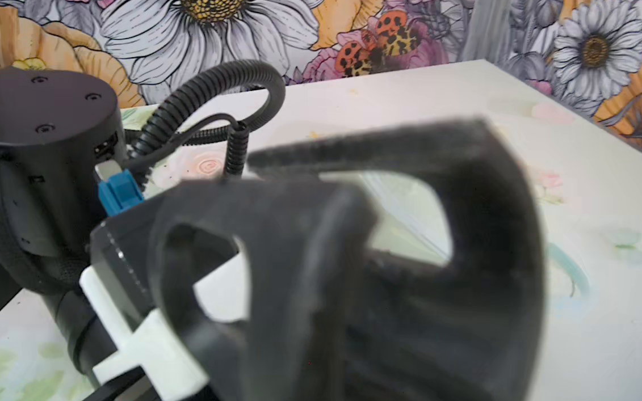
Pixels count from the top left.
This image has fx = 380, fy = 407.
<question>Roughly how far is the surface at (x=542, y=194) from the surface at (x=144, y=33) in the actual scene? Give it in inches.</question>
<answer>Around 21.1 in.</answer>
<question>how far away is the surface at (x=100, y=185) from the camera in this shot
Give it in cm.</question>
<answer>Around 14.8 cm.</answer>
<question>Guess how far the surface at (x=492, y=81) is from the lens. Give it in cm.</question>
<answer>Around 59.2 cm.</answer>
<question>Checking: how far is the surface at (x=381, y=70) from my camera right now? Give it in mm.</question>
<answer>Around 662 mm.</answer>
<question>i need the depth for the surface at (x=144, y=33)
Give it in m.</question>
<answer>Around 0.524 m.</answer>
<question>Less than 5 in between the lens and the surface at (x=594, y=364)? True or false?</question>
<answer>False.</answer>
